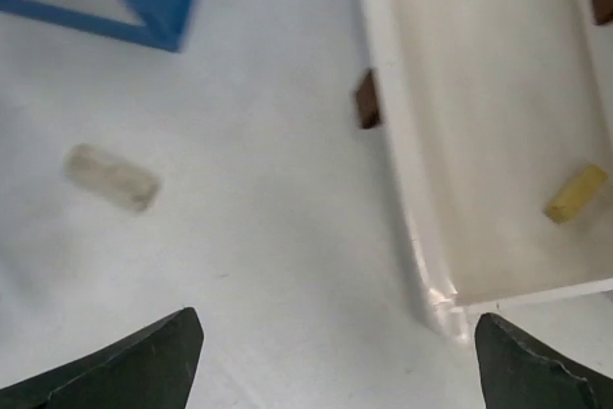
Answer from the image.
measured fingertip distance to the small beige block at pixel (577, 192): 21 centimetres
